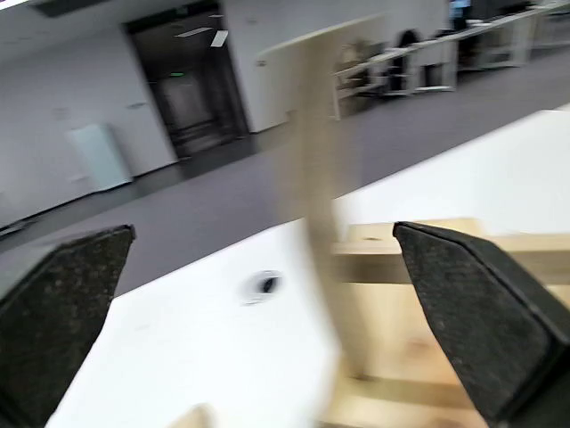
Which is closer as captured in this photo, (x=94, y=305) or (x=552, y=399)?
(x=552, y=399)

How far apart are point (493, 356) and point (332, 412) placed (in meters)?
0.181

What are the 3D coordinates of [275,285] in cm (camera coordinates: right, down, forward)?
(-0.7, 8.9, 38.7)

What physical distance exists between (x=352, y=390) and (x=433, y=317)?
16.5cm

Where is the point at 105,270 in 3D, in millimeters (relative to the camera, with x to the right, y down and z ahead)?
(-51, 14, 79)

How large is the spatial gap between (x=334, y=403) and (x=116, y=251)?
0.643 feet

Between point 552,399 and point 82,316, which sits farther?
point 82,316

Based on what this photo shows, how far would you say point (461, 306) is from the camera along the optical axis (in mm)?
66

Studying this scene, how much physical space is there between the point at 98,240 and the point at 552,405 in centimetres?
10.4

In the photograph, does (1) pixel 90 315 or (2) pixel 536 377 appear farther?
(1) pixel 90 315

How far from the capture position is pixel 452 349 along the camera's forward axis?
0.069m

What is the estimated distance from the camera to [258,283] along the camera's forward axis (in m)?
0.403

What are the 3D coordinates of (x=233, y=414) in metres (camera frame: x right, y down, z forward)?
(-0.042, 0.172, 0.244)

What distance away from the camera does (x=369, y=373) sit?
0.705 ft

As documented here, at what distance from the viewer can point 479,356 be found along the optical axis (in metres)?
0.060

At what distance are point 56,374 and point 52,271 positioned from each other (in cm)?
2.3

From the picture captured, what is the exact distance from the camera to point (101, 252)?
78 millimetres

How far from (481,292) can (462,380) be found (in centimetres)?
2.4

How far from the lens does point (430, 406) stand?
185 millimetres

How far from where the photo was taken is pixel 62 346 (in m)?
0.061

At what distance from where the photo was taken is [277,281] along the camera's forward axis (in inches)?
15.54
